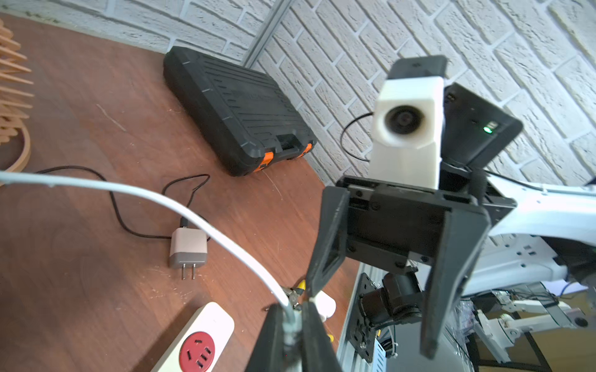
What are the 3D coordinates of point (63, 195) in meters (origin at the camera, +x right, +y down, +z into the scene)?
(-0.253, 0.005, 0.228)

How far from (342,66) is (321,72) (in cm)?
6.8

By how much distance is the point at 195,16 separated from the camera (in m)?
0.508

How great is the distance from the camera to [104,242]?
0.231m

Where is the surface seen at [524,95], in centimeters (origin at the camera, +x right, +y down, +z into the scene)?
(54.5, -21.3, 49.2)

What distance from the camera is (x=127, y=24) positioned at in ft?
1.411

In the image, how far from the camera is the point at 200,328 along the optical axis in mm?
227

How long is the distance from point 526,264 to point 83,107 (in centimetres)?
68.5

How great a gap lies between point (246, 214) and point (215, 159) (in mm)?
121

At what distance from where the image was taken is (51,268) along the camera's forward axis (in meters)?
0.195

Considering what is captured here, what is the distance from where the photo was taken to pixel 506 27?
1.555 ft

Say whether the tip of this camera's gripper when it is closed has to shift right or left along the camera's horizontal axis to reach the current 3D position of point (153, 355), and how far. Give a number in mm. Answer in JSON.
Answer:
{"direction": "left", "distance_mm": 143}

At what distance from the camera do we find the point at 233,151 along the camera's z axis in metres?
0.384

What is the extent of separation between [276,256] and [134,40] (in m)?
0.538

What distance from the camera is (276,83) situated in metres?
0.659

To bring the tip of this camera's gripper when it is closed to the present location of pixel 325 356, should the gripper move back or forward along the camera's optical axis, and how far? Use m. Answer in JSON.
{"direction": "back", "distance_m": 0.032}

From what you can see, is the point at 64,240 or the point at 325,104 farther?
the point at 325,104

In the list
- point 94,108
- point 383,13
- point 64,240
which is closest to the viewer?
point 64,240

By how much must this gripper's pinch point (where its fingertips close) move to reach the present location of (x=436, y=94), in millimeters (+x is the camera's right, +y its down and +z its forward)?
(95, -111, 44)

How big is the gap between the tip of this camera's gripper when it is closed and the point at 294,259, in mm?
333

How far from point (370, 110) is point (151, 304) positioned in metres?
0.661

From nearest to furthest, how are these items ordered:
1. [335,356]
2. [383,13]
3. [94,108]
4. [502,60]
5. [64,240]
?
[335,356] → [64,240] → [94,108] → [502,60] → [383,13]

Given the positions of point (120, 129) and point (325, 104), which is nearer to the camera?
point (120, 129)

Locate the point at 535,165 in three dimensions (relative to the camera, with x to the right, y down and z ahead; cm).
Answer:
(59.7, -5.9, 51.4)

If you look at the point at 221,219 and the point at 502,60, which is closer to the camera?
the point at 221,219

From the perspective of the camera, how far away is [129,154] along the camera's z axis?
11.88 inches

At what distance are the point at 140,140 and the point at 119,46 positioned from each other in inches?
8.96
